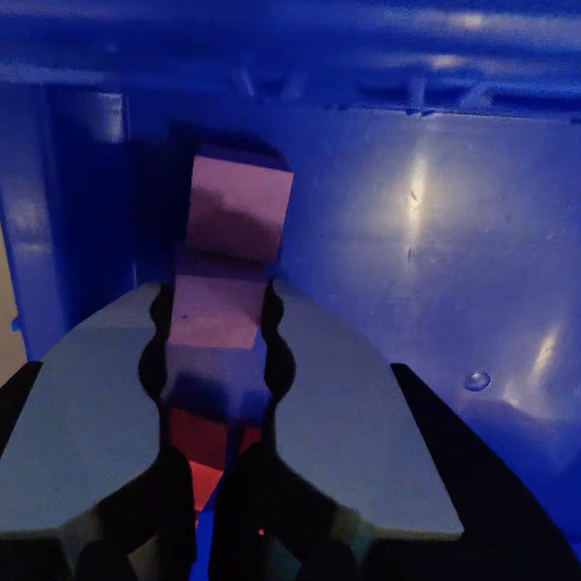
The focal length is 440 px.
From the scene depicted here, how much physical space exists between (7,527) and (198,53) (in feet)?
0.22

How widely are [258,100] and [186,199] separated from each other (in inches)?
1.44

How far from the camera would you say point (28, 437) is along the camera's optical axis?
6.9 cm

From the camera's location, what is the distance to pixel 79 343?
0.09m

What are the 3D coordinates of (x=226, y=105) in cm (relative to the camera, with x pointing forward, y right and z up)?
(13.1, -2.0, 5.4)

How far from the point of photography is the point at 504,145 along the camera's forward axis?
5.75 inches

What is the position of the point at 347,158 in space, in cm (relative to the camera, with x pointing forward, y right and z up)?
(14.3, 1.5, 4.0)

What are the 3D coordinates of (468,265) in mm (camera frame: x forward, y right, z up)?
(163, 57, 8)

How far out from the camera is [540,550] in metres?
0.07

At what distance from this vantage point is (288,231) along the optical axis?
0.15 meters

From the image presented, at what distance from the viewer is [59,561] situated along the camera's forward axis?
0.06 metres

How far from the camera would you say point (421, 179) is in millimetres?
148

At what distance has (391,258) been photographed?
0.522ft

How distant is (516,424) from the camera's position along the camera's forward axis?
0.649 feet
